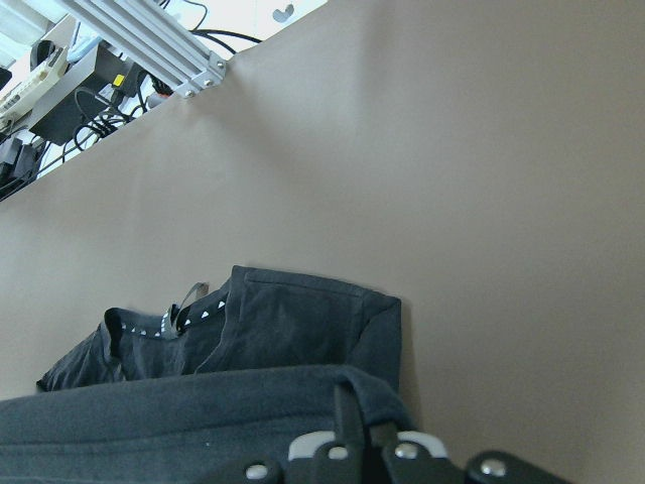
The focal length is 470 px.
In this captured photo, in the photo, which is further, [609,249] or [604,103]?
[604,103]

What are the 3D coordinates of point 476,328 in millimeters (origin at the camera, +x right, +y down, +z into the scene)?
(96, 56, 295)

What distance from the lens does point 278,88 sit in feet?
1.712

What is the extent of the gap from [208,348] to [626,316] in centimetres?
31.9

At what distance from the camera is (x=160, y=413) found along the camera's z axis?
241 millimetres

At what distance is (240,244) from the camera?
1.527 ft

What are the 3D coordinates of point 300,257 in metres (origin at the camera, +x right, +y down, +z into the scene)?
(-0.020, 0.015, 0.406)

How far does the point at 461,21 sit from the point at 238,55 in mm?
301

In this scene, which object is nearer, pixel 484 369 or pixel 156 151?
pixel 484 369

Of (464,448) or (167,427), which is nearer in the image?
(167,427)

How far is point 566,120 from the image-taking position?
30.9 centimetres

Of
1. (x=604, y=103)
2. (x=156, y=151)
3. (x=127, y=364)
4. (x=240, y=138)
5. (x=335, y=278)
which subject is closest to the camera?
(x=604, y=103)

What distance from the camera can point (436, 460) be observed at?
10.7 cm

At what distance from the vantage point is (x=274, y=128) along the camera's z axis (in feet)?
1.653

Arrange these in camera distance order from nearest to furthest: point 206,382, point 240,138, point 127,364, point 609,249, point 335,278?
point 206,382
point 609,249
point 335,278
point 127,364
point 240,138

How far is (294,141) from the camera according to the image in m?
0.474

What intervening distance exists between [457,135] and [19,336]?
2.244 ft

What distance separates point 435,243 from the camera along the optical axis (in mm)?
333

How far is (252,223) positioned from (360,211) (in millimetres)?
130

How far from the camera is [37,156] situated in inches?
38.22

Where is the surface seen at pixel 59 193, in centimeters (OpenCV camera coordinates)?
(-43.9, -7.8, 77.4)

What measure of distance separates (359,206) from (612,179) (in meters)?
0.181

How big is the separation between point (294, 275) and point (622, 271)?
0.760ft
